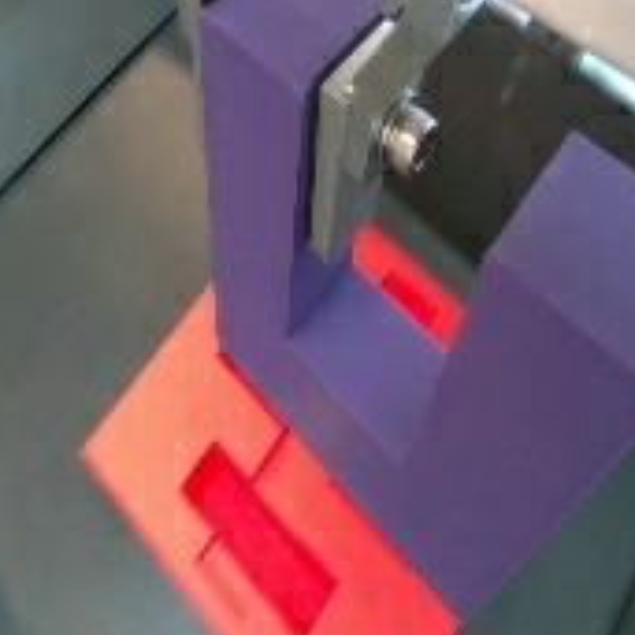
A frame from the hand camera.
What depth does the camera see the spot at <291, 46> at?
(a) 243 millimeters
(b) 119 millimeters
b
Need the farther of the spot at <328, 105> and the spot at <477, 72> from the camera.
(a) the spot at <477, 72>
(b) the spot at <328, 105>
a
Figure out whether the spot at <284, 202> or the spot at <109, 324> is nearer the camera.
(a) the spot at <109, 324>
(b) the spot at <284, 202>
b
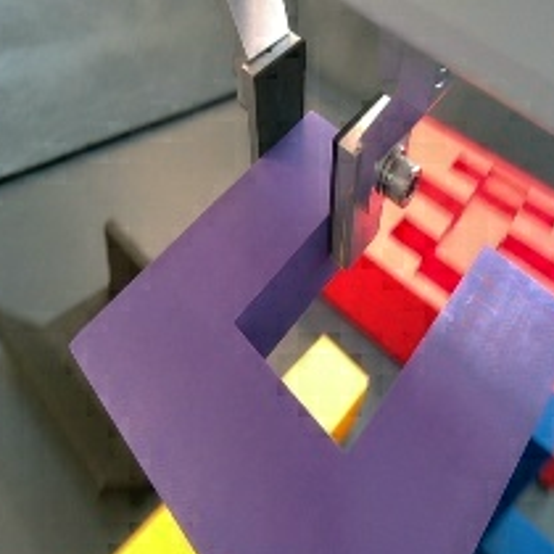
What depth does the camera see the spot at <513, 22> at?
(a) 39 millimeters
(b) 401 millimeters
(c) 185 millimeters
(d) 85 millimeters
d
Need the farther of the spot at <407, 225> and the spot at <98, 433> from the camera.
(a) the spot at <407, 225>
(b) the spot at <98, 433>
a
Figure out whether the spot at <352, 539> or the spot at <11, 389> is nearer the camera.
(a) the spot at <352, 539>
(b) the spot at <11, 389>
a
